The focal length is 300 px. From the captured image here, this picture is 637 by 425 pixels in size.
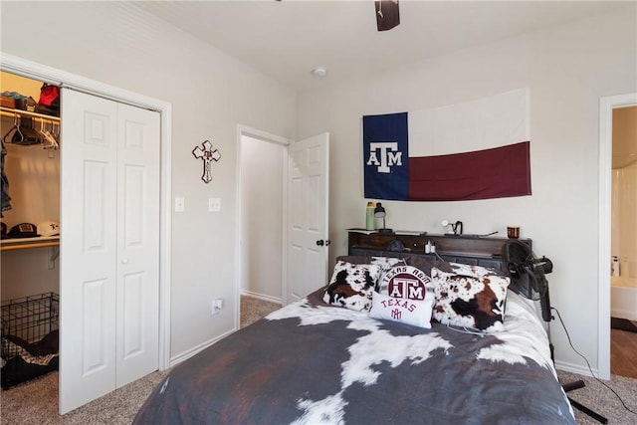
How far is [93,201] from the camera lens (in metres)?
2.00

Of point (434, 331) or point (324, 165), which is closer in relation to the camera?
point (434, 331)

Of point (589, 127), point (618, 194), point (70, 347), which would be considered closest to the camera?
point (70, 347)

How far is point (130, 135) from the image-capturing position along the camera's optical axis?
2189 millimetres

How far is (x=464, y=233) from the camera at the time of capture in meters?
2.73

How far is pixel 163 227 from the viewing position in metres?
2.38

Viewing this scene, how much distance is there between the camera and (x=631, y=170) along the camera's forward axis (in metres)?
3.72

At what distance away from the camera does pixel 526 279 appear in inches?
84.4

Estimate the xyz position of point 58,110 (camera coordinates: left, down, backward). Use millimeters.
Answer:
(2181, -851, -2543)

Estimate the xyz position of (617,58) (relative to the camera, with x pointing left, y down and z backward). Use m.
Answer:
(-2.19, -1.13, -2.22)

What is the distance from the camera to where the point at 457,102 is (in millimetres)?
2775

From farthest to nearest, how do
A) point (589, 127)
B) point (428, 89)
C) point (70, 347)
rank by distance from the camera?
point (428, 89), point (589, 127), point (70, 347)

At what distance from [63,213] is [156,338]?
1151 mm

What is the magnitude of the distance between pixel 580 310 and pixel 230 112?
11.2 ft

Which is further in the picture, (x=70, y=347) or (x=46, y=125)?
(x=46, y=125)

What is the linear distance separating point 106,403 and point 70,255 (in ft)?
3.28

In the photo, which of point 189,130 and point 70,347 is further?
point 189,130

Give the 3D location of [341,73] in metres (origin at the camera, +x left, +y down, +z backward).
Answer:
(-0.25, -1.47, -3.20)

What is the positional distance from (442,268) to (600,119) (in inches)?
63.6

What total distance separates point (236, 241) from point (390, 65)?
7.64 ft

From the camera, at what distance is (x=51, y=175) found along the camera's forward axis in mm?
2867

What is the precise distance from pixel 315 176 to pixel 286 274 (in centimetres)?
127

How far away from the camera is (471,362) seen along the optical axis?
4.45ft
